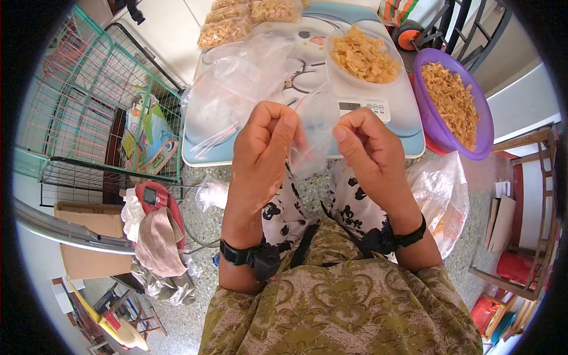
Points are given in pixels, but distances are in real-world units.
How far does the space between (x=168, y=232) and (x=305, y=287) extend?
412mm

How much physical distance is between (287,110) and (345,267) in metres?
0.250

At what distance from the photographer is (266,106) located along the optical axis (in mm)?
191

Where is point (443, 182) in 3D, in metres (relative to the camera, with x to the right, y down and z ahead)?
(0.412, 0.012, 0.366)

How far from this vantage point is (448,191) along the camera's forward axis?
369mm

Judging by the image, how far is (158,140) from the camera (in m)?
0.851

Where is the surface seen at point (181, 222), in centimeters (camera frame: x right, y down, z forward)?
(-32.9, 13.5, 46.1)

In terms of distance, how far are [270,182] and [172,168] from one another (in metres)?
0.998

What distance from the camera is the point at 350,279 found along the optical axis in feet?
0.786

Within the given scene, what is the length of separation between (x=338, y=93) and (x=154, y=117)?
1.091m

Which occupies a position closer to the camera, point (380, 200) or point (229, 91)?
point (380, 200)

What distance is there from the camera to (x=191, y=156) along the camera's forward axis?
1.238 feet

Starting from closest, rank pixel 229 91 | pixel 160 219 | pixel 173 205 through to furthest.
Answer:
pixel 229 91
pixel 160 219
pixel 173 205

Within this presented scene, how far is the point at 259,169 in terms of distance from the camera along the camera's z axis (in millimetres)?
178

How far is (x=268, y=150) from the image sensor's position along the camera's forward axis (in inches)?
7.18

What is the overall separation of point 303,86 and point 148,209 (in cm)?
62.6

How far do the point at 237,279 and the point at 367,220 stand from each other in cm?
30.9

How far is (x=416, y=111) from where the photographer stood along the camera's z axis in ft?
1.163

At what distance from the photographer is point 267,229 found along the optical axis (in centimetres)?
41.2

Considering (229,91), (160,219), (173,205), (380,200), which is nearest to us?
(380,200)

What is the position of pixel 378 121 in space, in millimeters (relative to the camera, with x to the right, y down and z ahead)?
(89, -57, 165)

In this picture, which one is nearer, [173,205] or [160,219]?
[160,219]
